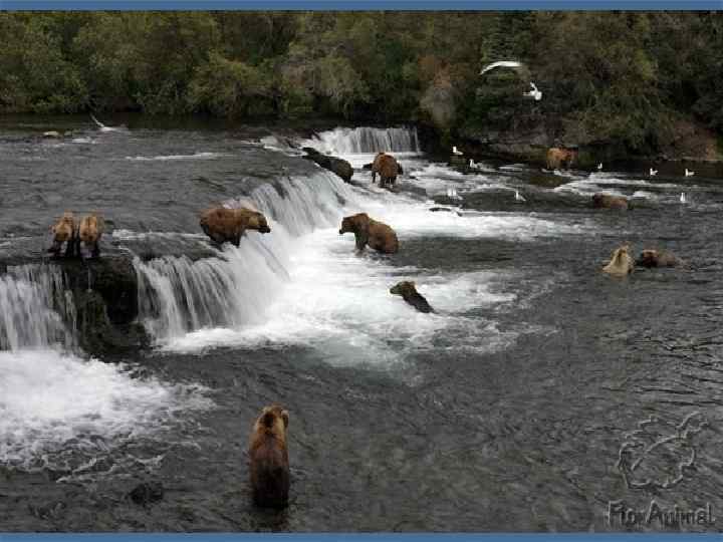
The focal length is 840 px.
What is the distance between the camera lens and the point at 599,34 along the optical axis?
37.4 m

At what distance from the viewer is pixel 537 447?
9.76 metres

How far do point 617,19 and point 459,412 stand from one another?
31350 millimetres

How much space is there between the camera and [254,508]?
27.2 feet

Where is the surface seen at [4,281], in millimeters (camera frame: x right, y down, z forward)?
(-5214, 154, 12203)

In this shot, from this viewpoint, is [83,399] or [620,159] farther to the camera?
[620,159]

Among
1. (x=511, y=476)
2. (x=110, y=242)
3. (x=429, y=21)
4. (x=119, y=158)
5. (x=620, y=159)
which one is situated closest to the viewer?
(x=511, y=476)

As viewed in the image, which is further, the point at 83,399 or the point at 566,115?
the point at 566,115

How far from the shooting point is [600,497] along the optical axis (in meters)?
8.68

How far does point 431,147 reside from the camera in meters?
39.0

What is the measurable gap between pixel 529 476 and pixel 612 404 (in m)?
2.42

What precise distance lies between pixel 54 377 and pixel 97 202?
23.9 ft

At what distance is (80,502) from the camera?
823 centimetres

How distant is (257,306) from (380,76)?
31.2 metres

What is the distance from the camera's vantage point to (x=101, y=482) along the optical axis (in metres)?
8.59

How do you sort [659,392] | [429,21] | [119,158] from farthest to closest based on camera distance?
[429,21], [119,158], [659,392]

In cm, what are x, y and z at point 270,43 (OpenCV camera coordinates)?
(-569, -1425, 5234)

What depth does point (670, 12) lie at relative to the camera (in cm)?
4138

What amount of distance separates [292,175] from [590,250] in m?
8.63

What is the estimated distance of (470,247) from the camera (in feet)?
64.6

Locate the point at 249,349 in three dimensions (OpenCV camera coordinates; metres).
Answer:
(-1.69, 1.19, 12.62)

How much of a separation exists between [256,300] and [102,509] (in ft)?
22.7

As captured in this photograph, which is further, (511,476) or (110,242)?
(110,242)
